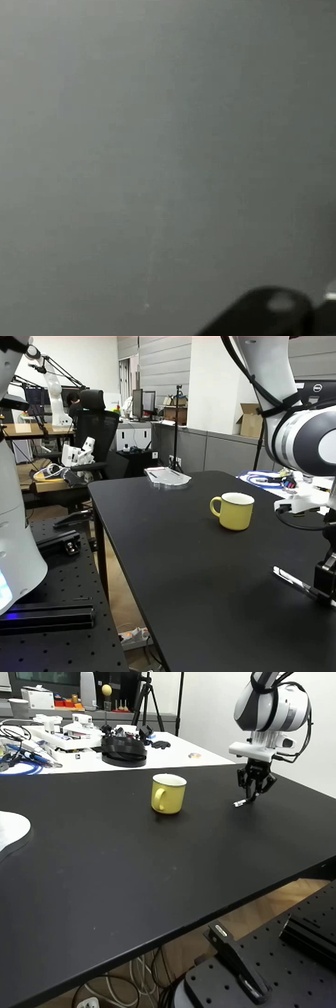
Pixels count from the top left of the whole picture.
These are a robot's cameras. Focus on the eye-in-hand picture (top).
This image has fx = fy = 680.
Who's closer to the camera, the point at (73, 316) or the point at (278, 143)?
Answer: the point at (278, 143)
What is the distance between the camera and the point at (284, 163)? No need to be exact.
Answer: approx. 170mm
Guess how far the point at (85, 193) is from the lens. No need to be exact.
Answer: approx. 187mm
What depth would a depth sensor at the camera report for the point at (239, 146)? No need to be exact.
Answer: approx. 171mm
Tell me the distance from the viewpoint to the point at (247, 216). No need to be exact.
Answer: approx. 177mm
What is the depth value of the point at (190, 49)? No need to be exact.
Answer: approx. 166mm
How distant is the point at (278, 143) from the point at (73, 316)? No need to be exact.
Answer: approx. 80mm
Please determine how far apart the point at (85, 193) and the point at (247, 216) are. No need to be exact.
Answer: approx. 43mm
